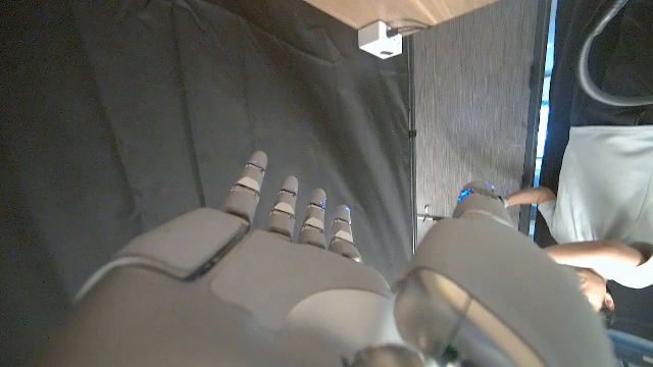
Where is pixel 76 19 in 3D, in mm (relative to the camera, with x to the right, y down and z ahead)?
(-271, -169, 241)

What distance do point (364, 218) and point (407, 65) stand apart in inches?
19.72

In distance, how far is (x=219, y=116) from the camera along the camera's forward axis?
0.350m

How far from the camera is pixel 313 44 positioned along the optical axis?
0.475m

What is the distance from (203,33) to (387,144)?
50.4 centimetres

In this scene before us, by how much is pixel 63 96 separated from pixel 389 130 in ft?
2.108

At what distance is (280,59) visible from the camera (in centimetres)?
41.9

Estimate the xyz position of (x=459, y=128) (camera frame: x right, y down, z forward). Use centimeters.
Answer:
(99.6, -44.6, 174.8)

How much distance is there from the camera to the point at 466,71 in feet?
5.161

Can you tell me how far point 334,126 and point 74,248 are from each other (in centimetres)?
44.7

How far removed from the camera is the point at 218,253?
62 millimetres

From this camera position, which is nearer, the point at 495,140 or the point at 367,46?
the point at 367,46

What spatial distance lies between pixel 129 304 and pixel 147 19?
373 millimetres

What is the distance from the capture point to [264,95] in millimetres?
399

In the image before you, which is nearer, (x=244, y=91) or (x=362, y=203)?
(x=244, y=91)

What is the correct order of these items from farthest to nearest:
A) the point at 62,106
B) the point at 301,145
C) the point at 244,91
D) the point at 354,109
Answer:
the point at 354,109
the point at 301,145
the point at 244,91
the point at 62,106

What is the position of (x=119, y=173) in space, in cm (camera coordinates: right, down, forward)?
(-25.6, -2.0, 27.6)

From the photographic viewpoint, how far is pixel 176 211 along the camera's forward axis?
0.320m

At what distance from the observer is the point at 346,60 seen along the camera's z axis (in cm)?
54.8

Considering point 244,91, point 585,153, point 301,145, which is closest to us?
point 244,91

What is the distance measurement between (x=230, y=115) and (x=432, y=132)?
5.963 feet

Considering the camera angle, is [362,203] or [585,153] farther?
[585,153]

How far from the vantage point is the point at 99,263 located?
271 mm
